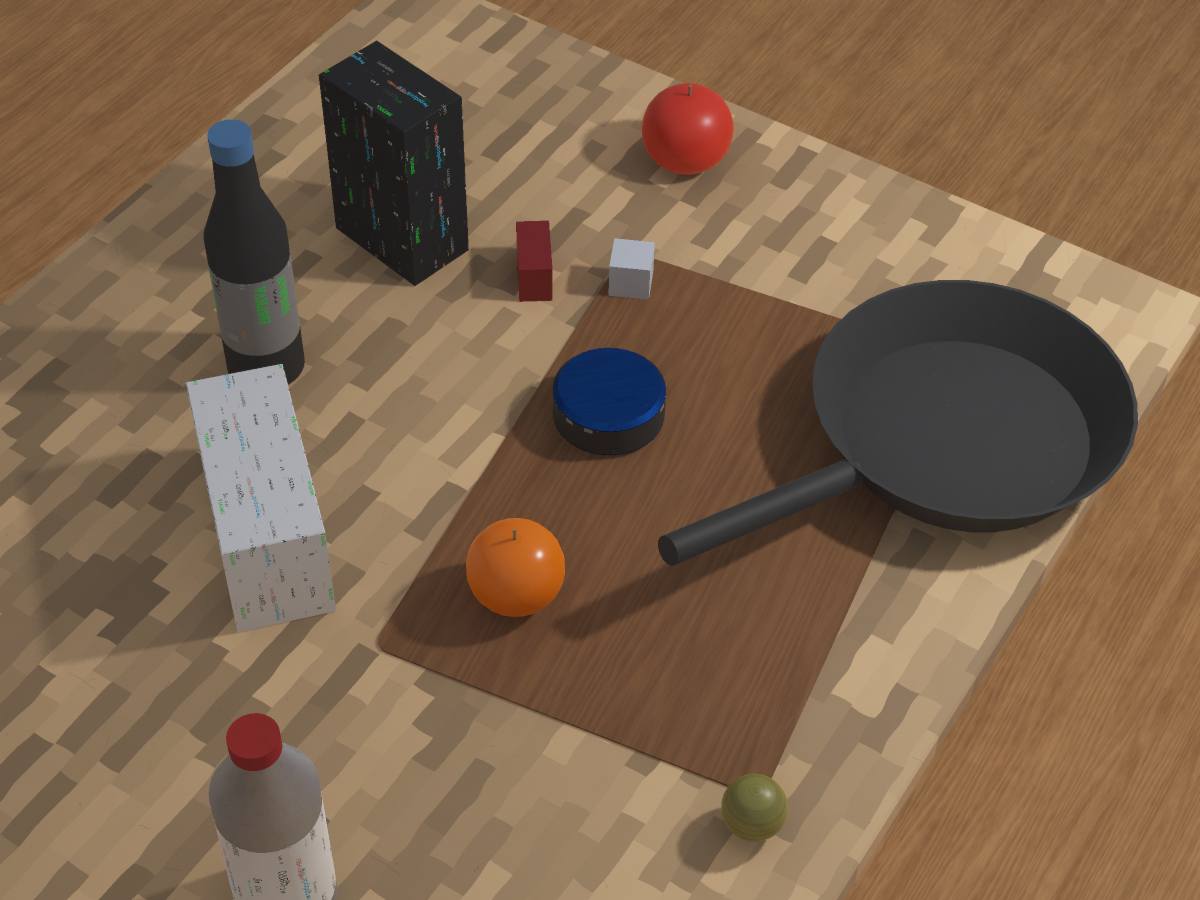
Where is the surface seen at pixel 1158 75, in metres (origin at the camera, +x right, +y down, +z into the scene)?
(0.854, -0.573, 3.081)

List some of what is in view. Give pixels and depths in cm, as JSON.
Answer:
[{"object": "ball", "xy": [754, 807], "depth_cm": 126.7}, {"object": "bottle", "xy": [271, 817], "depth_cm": 114.5}]

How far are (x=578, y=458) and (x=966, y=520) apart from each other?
0.289 m

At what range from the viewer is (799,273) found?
1.639 metres

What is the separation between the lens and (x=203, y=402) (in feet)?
4.648

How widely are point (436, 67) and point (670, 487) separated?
52.7cm

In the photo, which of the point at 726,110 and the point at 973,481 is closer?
the point at 973,481

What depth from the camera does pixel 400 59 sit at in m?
1.555

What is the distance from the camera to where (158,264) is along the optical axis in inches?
64.34

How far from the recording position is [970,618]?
141.5cm

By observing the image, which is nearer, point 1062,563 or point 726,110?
point 726,110

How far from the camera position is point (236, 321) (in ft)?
4.887

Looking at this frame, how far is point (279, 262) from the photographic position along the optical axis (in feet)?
4.791

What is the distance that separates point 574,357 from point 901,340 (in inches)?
10.26

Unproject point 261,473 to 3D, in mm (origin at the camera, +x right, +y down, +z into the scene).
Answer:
(-231, 16, 1375)

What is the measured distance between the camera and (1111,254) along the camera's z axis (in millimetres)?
2820

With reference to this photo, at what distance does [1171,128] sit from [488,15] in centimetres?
149.2

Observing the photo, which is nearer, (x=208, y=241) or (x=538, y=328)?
(x=208, y=241)
